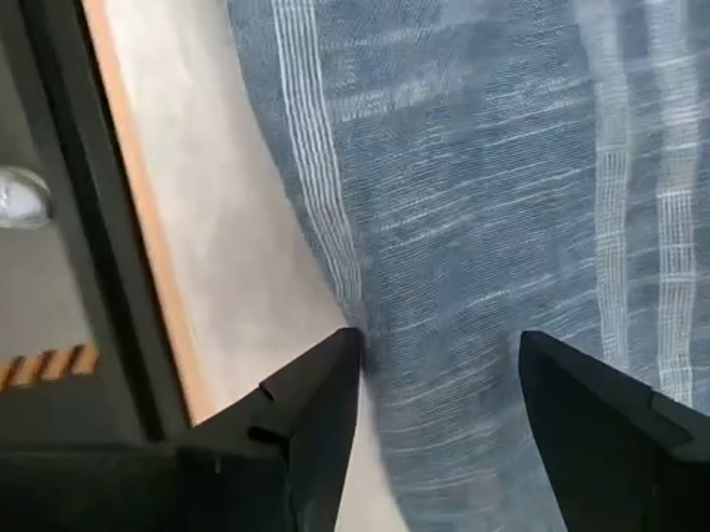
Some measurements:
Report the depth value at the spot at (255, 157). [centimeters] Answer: Roughly 12.3 centimeters.
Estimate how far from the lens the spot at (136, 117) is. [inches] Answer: Roughly 4.9 inches.
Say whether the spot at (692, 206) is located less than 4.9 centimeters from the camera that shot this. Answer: No.
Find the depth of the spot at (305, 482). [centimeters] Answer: Roughly 6.5 centimeters.
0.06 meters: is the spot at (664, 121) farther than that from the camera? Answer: Yes.
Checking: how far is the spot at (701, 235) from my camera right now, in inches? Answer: Roughly 4.7 inches.
